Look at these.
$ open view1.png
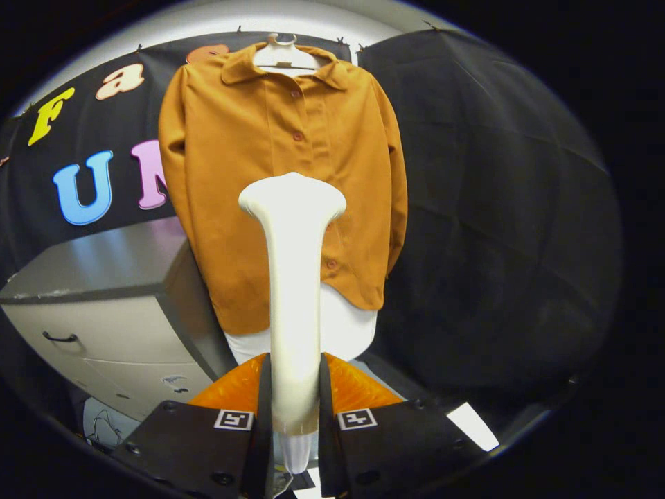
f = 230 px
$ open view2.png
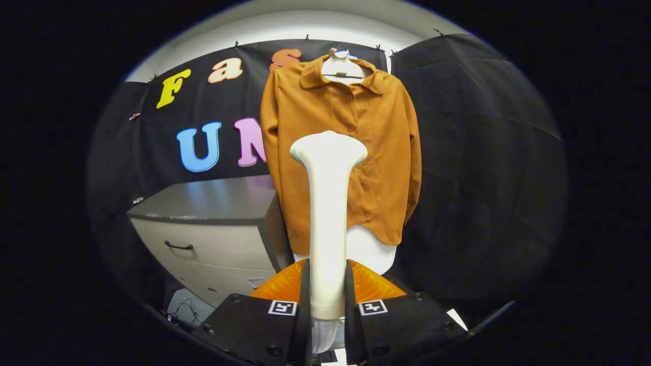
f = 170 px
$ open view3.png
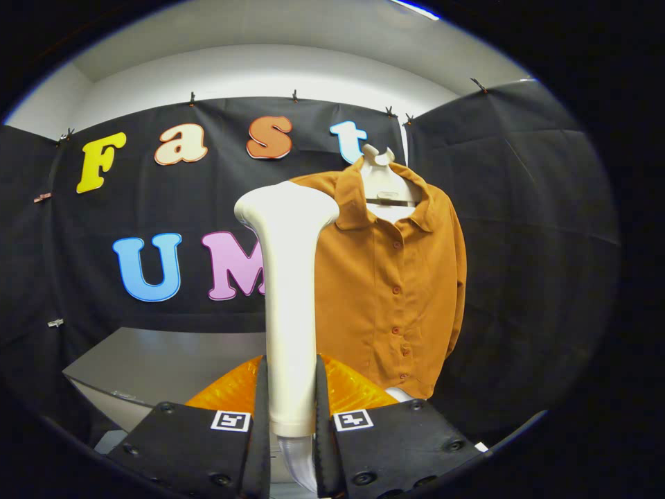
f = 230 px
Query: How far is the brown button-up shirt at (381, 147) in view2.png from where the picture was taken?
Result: 42.5 centimetres
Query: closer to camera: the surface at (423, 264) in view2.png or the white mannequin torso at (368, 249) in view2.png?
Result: the white mannequin torso at (368, 249) in view2.png
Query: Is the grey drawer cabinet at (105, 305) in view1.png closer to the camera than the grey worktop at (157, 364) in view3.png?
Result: yep
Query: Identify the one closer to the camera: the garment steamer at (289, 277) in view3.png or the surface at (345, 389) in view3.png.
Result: the surface at (345, 389) in view3.png
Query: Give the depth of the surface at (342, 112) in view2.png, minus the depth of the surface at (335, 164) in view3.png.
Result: -64.8 centimetres
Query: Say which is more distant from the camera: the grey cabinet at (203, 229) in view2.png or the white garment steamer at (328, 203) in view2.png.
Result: the grey cabinet
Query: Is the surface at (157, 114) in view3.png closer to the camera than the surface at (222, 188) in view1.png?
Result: nope
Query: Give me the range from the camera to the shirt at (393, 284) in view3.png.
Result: 43.1 centimetres
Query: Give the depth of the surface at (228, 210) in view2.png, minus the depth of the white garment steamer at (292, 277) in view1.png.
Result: 16.5 centimetres
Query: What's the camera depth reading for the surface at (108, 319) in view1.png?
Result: 16.7 centimetres
